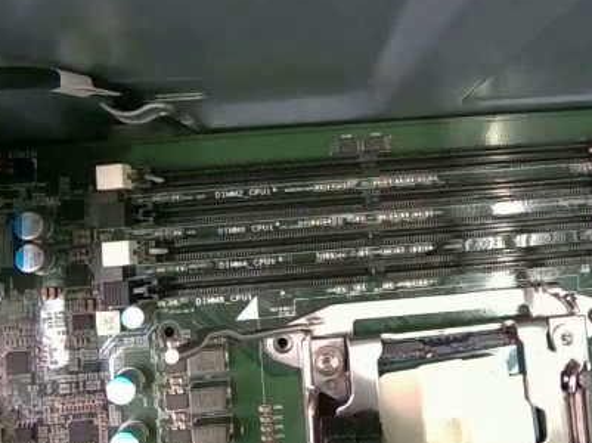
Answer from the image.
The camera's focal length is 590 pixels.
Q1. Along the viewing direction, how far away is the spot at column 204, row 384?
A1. 16.4cm.

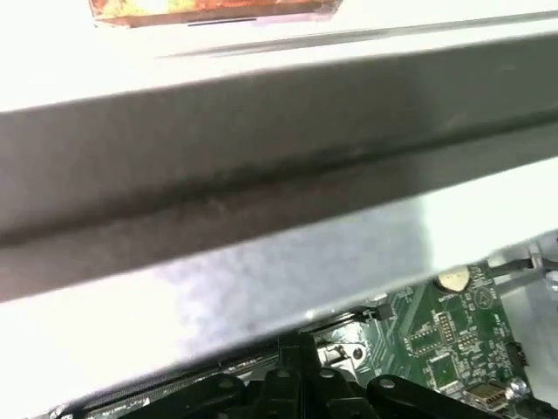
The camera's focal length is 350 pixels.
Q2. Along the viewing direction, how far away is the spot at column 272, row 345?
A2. 16.7cm.

